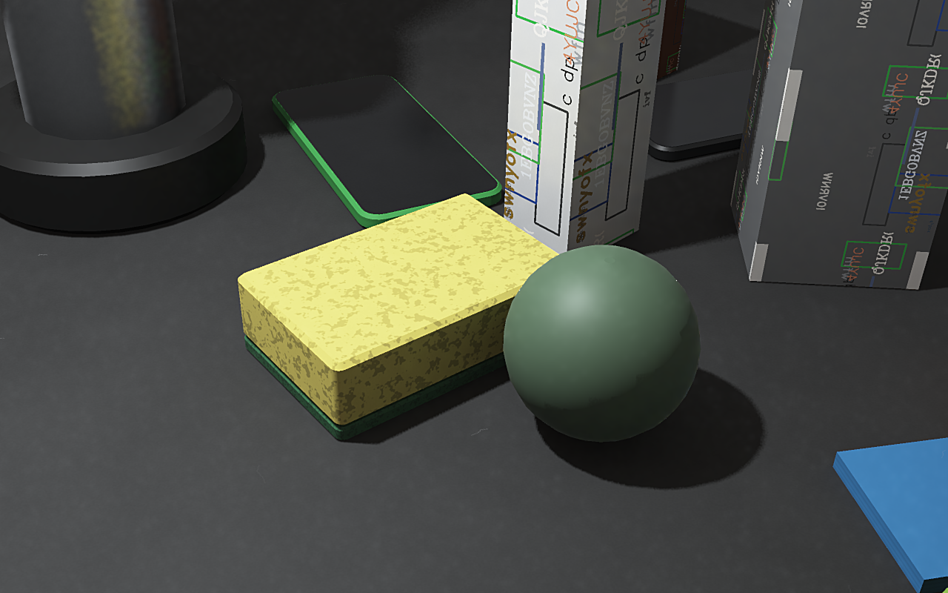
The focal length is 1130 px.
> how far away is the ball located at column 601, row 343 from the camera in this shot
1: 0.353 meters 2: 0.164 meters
1
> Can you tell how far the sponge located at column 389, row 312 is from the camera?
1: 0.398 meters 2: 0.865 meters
1
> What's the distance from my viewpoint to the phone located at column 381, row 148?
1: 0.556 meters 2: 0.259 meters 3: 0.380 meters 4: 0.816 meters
1
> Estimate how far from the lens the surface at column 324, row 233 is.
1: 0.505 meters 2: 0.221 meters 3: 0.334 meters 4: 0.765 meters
1
